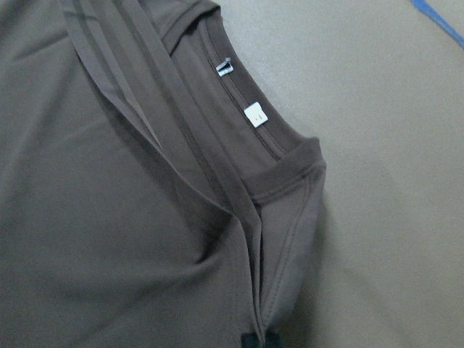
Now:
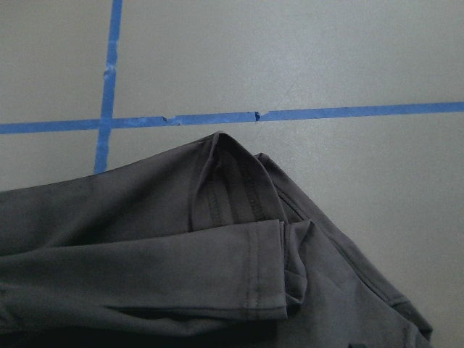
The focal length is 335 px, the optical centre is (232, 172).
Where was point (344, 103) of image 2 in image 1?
out of view
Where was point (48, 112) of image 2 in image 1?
out of view
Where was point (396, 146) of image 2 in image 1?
out of view
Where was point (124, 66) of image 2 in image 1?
out of view
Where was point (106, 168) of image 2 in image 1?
out of view
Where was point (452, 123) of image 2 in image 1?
out of view
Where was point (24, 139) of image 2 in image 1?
out of view
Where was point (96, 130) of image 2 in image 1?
out of view
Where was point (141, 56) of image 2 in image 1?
out of view
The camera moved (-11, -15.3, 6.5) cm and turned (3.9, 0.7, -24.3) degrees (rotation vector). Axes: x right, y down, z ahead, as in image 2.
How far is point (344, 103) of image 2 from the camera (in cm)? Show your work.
In image 1: out of view, so can't triangulate
Depth by eye: about 29.3 cm
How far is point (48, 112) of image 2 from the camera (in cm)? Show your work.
In image 1: out of view, so can't triangulate
Depth by eye: about 28.2 cm
